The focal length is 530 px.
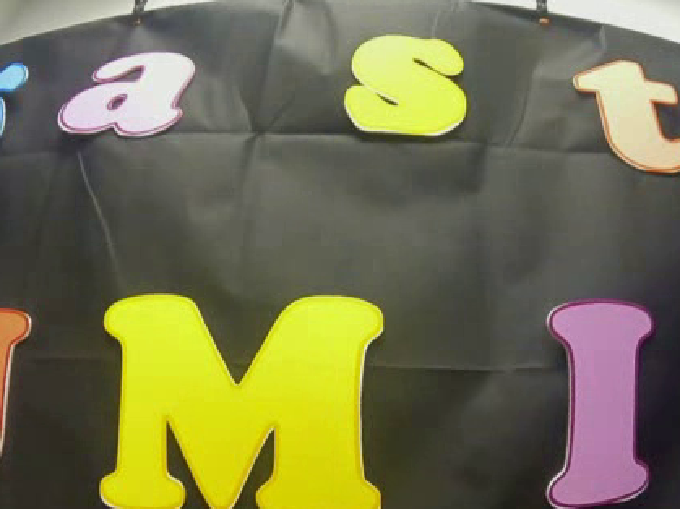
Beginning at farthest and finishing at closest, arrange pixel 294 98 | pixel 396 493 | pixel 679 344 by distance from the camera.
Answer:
pixel 294 98, pixel 679 344, pixel 396 493

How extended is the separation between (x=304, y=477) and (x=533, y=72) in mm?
833

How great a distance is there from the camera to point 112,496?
1.725 feet

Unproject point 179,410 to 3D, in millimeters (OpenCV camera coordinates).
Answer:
(-193, 198, 566)

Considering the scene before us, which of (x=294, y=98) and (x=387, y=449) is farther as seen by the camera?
(x=294, y=98)

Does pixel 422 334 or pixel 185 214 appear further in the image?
pixel 185 214

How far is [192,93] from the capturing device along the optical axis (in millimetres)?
788

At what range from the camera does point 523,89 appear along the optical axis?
2.698ft

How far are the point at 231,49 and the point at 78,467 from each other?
0.77m

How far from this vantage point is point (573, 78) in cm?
84.5

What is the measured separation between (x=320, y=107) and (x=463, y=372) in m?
0.49

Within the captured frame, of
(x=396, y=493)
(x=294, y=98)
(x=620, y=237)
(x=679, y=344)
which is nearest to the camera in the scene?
(x=396, y=493)

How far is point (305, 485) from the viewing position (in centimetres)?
52.6

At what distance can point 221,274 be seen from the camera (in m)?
0.65

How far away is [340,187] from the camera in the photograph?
710 mm

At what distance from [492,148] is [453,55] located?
23.8cm

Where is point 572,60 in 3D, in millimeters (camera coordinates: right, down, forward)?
(419, -454, 875)

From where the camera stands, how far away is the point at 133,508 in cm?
52.0

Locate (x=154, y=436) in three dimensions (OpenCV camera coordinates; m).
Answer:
(-0.225, 0.232, 0.555)

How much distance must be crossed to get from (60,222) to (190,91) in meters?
0.30

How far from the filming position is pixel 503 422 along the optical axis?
1.797 ft

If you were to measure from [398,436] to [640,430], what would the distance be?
31.4 centimetres

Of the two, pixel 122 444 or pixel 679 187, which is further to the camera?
pixel 679 187
